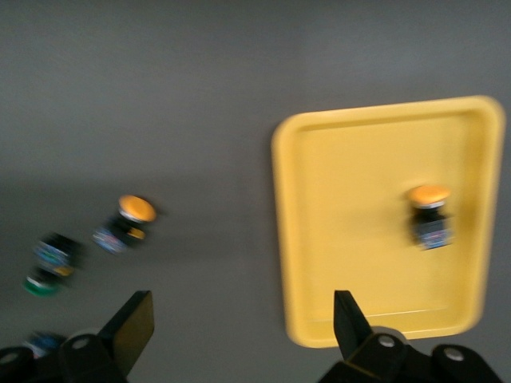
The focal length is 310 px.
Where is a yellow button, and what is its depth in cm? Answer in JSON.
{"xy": [136, 207], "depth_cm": 39.6}
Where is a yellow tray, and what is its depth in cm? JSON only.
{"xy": [348, 163], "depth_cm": 39.7}
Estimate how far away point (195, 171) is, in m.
0.40
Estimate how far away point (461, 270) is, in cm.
43.2
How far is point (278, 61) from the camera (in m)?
0.36
